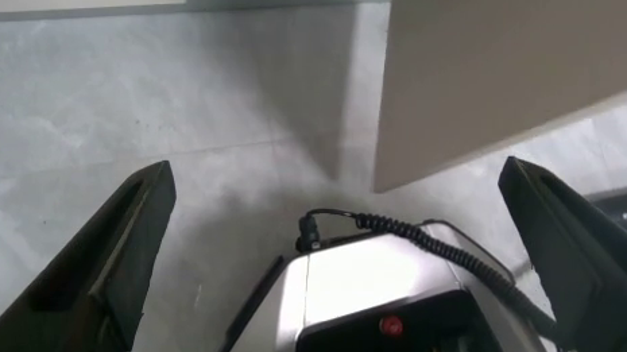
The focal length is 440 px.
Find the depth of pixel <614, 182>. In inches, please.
40.3 inches

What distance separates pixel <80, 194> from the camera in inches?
27.6 inches

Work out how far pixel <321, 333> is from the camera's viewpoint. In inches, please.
20.9 inches

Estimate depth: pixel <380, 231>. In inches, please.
22.7 inches

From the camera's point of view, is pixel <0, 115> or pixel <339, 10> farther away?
pixel <339, 10>

